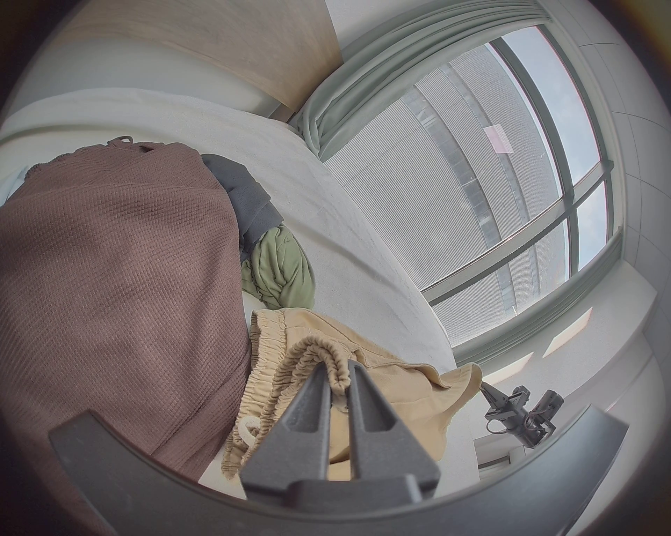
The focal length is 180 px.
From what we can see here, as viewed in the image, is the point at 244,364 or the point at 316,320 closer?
the point at 244,364

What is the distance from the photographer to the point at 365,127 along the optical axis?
91.9 centimetres

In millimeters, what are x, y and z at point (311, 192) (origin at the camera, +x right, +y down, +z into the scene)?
(-73, -231, 524)

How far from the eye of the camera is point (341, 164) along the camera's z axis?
105.5cm

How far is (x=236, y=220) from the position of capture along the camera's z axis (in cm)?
16.5

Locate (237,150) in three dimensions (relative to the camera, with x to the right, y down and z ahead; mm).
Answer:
(-207, -250, 314)

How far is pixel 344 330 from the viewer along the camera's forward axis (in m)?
0.253

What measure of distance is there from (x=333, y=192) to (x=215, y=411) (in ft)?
2.597

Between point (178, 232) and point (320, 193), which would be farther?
point (320, 193)

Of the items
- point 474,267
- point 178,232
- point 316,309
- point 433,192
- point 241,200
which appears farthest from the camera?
point 474,267

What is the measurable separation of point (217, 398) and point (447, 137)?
1427 mm

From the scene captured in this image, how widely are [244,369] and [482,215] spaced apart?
5.119ft

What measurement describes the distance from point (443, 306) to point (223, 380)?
1611mm

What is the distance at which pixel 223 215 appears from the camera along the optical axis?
0.149 metres

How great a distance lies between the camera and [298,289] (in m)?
0.218

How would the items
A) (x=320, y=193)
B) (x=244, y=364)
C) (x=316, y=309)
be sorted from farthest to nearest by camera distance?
(x=320, y=193) > (x=316, y=309) > (x=244, y=364)

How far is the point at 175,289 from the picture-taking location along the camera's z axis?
0.320 ft

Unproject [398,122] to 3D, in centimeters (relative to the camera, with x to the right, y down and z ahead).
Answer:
(38.2, -88.0, 87.4)

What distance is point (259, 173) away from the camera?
1.103ft

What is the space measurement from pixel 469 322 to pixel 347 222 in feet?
5.120

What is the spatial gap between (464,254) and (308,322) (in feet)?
4.887

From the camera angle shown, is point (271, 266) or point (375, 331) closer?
point (271, 266)

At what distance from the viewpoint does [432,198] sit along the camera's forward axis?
1.079 metres
